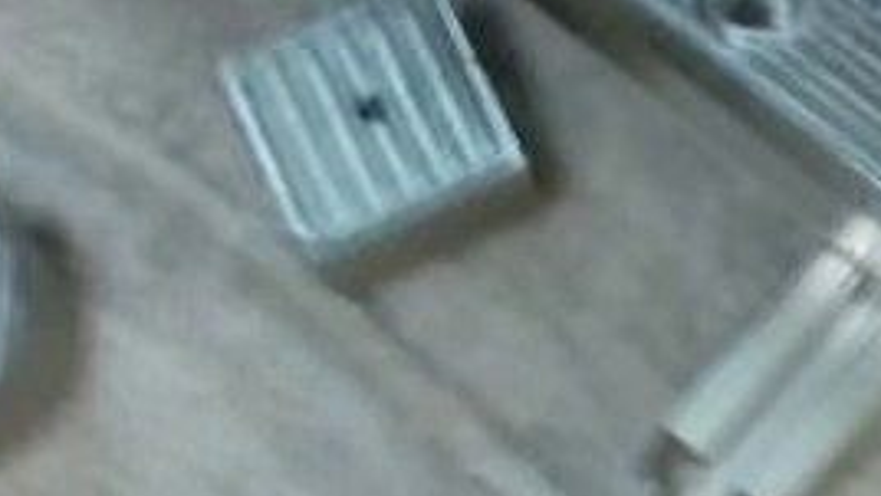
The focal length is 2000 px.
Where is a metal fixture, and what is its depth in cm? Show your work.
Position in the image: (386, 146)
Edges: (322, 22), (433, 242)
Apparent span = √((433 - 322)² + (242 - 22)²) = 246 px
True span ≈ 4.0 cm
Distance from the camera = focal length × true span / apparent span = 2000 × 4.0 / 246 = 32.5 cm
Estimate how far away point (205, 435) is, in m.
0.347
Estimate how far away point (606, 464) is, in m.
0.340
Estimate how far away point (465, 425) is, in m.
0.342
